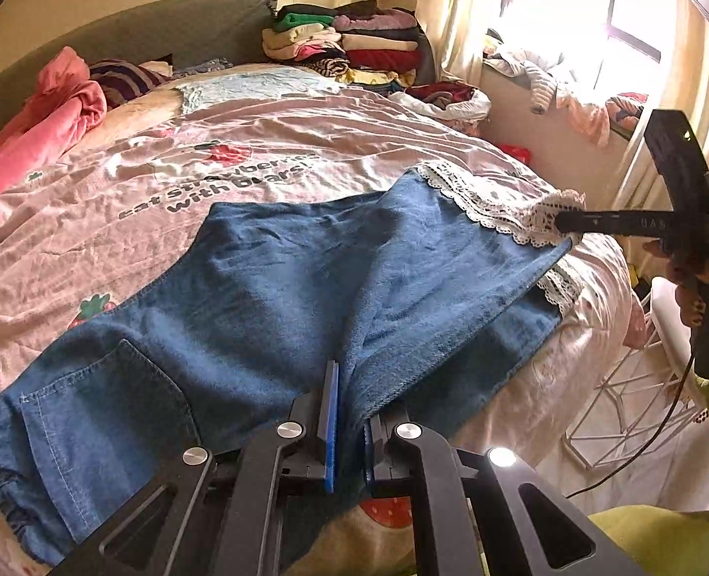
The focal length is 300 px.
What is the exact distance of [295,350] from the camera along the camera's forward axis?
15.7 centimetres

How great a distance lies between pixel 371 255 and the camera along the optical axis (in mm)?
217

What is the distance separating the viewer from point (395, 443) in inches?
3.07

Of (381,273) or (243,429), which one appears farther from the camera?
(381,273)

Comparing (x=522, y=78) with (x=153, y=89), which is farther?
(x=522, y=78)

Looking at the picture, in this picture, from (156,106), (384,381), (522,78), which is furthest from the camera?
(522,78)

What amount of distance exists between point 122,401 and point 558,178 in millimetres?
1816

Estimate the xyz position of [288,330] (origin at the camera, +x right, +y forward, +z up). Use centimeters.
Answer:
(-3.6, 16.5, -2.3)

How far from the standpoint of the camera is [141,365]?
13.3cm

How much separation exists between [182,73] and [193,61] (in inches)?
6.72

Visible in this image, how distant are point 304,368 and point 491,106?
6.170 ft

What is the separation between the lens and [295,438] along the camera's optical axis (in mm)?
75

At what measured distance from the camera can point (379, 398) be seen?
0.349 ft

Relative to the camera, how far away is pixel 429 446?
0.072 m

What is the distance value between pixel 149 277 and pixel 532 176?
0.588 meters

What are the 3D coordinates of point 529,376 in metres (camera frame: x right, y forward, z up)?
(0.137, 0.202, -0.068)

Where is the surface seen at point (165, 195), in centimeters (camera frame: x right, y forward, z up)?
(-21.3, 28.5, 10.6)

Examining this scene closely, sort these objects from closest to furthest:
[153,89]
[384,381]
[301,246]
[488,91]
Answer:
1. [384,381]
2. [301,246]
3. [153,89]
4. [488,91]

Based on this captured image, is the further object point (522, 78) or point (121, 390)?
point (522, 78)

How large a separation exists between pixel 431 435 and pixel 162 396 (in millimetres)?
133

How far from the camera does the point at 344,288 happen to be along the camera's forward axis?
0.648 feet

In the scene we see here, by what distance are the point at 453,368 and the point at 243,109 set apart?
61.4 centimetres

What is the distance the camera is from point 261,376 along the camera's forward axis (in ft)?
0.475
